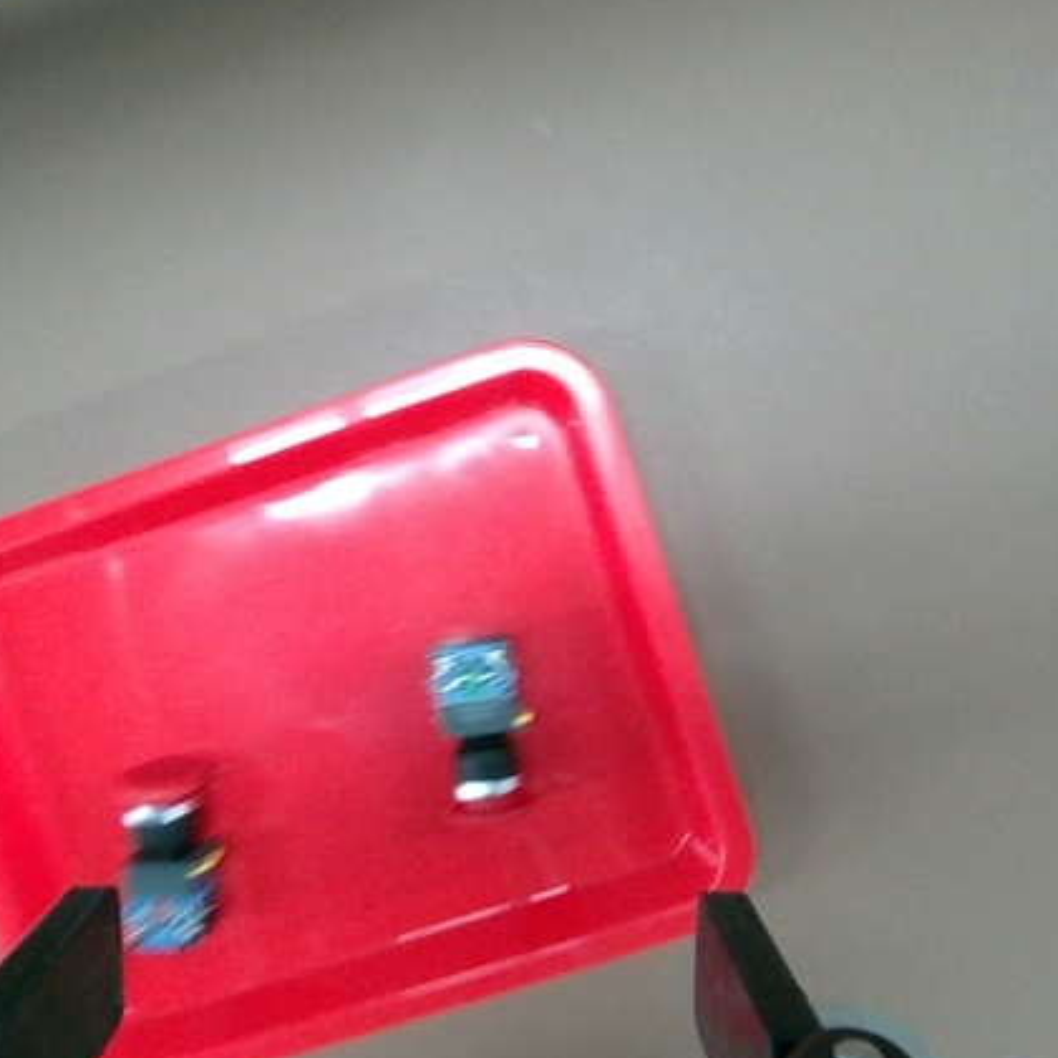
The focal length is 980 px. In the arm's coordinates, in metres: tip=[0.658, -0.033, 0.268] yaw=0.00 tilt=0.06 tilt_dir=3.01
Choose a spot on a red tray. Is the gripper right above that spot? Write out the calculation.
Red tray: at (240, 605)
Spot straight below the gripper: (483, 645)
Offset right in the picture ≈ -0.111 m
Offset up in the picture ≈ 0.013 m
Picture right, in the arm's axes = (cos(yaw), sin(yaw)) = (cos(0.00), sin(0.00)) = (1.000, 0.000)
Picture up, in the arm's axes = (-sin(yaw), cos(yaw)) = (0.000, 1.000)
Move = offset right * picture right + offset up * picture up = -0.111 * (1.000, 0.000) + 0.013 * (0.000, 1.000) = (-0.111, 0.013) m
New position = tip + move = (0.658, -0.033) + (-0.111, 0.013) = (0.547, -0.020) m
Length of the move = sqrt((-0.111)^2 + 0.013^2) = 0.112 m
Lined up (within 0.02 m)? 0.112 >= 0.02, so no
